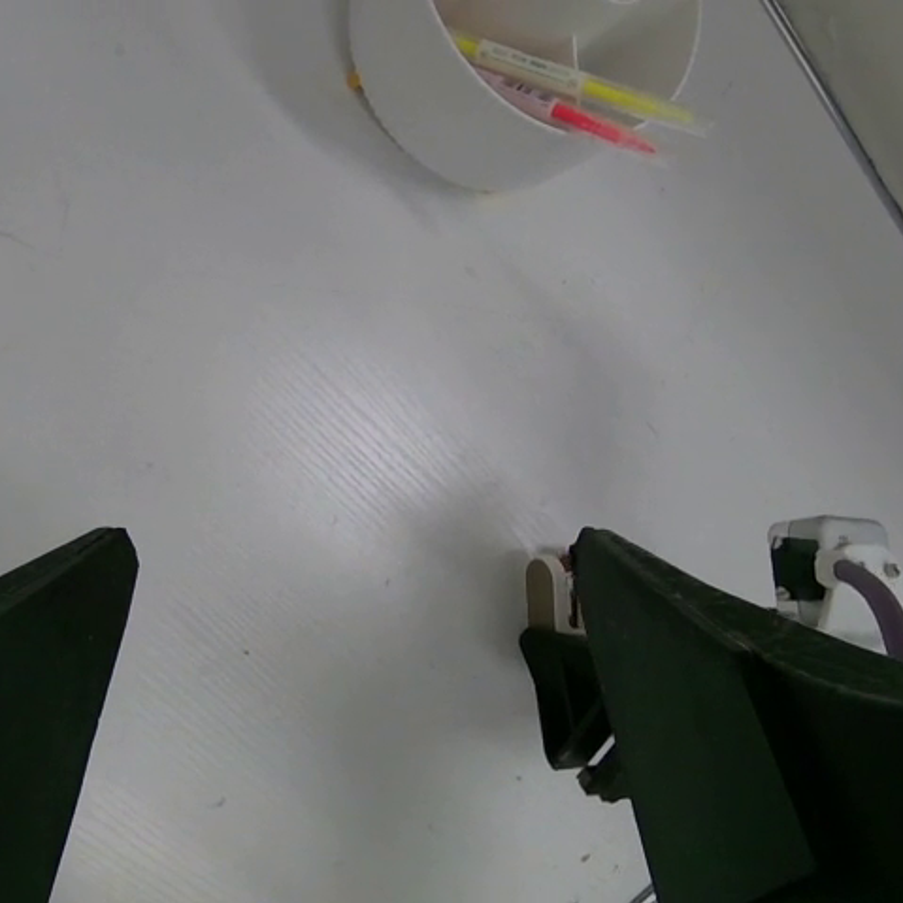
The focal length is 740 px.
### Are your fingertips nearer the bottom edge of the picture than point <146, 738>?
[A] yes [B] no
[B]

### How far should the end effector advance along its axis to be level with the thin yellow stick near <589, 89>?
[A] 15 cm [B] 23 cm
[B]

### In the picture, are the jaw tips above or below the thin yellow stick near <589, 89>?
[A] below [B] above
[A]

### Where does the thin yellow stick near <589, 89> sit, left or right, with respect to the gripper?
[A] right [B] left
[A]

